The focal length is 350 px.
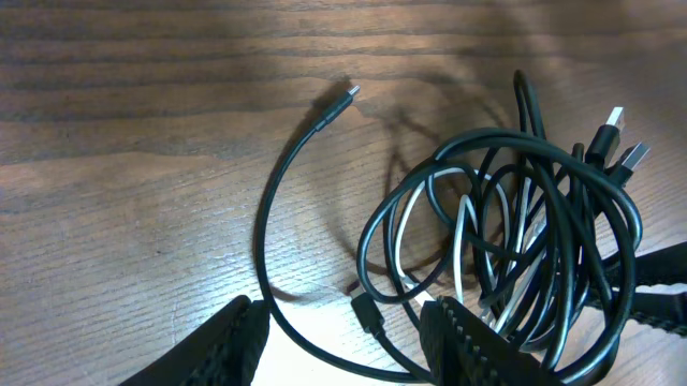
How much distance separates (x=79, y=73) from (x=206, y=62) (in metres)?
0.051

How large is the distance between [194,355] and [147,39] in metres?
0.147

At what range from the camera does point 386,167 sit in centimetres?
20.4

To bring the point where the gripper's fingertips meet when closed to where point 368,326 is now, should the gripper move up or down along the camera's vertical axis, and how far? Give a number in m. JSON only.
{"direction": "down", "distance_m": 0.042}

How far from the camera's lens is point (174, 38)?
0.157 m

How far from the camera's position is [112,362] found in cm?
15.7

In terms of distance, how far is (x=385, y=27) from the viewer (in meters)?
0.197

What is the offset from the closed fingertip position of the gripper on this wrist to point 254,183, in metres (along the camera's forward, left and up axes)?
(0.081, 0.045, 0.039)

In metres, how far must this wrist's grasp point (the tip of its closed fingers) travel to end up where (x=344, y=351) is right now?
0.121

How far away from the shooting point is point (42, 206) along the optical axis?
0.144 meters

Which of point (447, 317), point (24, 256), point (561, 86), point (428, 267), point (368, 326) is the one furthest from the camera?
point (561, 86)

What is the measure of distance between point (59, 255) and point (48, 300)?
20mm

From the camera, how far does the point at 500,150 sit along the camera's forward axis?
0.234m

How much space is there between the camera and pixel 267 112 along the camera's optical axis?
0.577 ft

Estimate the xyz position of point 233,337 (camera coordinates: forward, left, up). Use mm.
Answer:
(79, 26, -33)

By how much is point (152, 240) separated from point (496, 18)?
24.1 cm

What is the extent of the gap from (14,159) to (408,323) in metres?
0.212

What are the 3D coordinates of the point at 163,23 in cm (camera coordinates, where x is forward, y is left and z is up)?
(15.6, 8.2, 7.7)

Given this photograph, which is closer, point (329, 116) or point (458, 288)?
point (329, 116)

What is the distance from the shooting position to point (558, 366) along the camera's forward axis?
277mm

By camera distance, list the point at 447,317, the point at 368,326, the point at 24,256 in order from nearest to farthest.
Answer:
the point at 447,317, the point at 24,256, the point at 368,326

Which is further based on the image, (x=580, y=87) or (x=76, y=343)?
(x=580, y=87)

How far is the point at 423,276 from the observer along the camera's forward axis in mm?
219

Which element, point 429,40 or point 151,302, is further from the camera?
point 429,40

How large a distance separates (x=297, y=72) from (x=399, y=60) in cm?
6.2

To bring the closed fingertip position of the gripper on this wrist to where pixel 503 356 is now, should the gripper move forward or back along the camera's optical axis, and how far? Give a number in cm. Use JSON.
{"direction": "back", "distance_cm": 3.2}

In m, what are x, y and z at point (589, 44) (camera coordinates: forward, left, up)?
(0.262, -0.185, 0.113)
